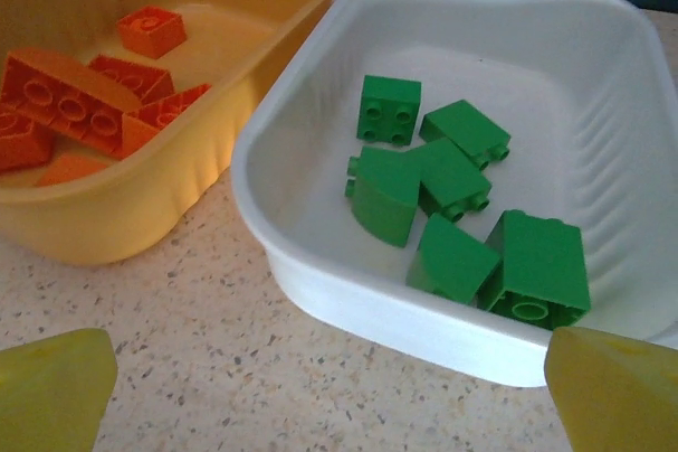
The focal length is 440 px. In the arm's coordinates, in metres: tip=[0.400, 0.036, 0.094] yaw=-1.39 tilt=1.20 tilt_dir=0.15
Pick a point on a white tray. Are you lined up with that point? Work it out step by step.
White tray: pixel (332, 285)
Going straight down, the gripper lands at: (314, 444)
Gap right in the image: about 0.002 m
Gap up in the image: about 0.030 m
Image right, in the arm's axes = (cos(yaw), sin(yaw)) = (cos(-1.39), sin(-1.39)) = (0.180, -0.984)
Image up, in the arm's axes = (-sin(yaw), cos(yaw)) = (0.984, 0.180)
Move = gap right * image right + gap up * image up = 0.002 * (0.180, -0.984) + 0.030 * (0.984, 0.180) = (0.030, 0.003) m
Target = tip + move = (0.400, 0.036) + (0.030, 0.003) = (0.430, 0.039) m
Distance to move = sqrt(0.030^2 + 0.003^2) = 0.030 m
Lined up (within 0.02 m)? 0.030 >= 0.02, so no
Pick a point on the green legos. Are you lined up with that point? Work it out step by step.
Green legos: pixel (455, 185)
Going straight down, the gripper lands at: (314, 444)
Gap right in the image: about 0.067 m
Gap up in the image: about 0.107 m
Image right, in the arm's axes = (cos(yaw), sin(yaw)) = (cos(-1.39), sin(-1.39)) = (0.180, -0.984)
Image up, in the arm's axes = (-sin(yaw), cos(yaw)) = (0.984, 0.180)
Move = gap right * image right + gap up * image up = 0.067 * (0.180, -0.984) + 0.107 * (0.984, 0.180) = (0.117, -0.047) m
Target = tip + move = (0.400, 0.036) + (0.117, -0.047) = (0.517, -0.011) m
Distance to move = sqrt(0.117^2 + (-0.047)^2) = 0.126 m
Lined up (within 0.02 m)? 0.126 >= 0.02, so no
